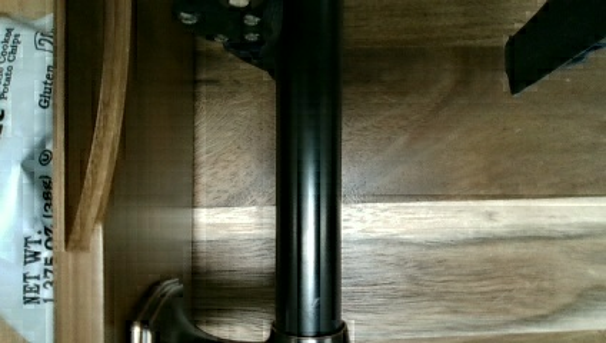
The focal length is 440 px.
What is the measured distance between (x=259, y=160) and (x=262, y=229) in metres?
0.03

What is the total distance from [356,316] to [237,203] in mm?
76

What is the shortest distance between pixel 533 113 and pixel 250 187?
0.14 meters

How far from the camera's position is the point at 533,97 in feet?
0.68

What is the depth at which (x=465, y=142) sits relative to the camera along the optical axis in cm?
20.5

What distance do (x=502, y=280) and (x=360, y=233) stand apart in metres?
0.07

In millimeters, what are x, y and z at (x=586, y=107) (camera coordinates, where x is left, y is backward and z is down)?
(-130, -208, -28)

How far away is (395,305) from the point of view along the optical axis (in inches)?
8.13

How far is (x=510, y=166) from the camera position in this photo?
0.678ft

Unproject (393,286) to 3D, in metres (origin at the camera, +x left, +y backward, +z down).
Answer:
(-0.039, -0.206, 0.056)

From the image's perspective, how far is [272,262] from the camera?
0.20m

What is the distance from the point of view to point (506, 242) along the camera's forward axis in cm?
20.7

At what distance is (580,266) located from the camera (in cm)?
21.0

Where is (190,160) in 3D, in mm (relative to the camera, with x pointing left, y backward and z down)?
(53, -197, -3)

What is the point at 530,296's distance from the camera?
0.21 meters

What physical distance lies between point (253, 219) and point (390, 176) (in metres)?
0.07

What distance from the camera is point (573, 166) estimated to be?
208 millimetres
